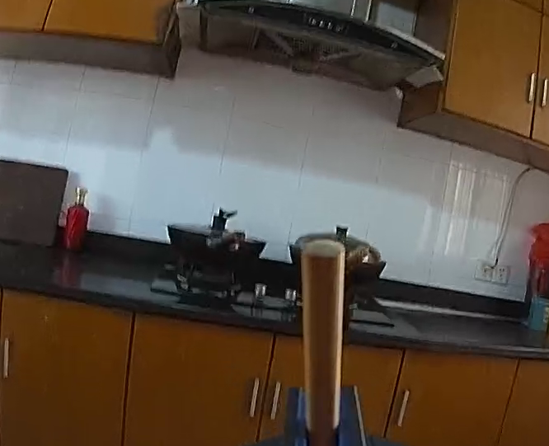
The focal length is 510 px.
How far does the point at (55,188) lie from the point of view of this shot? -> 5.6 feet.
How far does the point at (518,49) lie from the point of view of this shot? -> 5.3 feet.
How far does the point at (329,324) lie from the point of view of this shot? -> 0.3 feet.
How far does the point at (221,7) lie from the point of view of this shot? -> 4.6 feet.
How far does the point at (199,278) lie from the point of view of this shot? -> 5.0 feet.
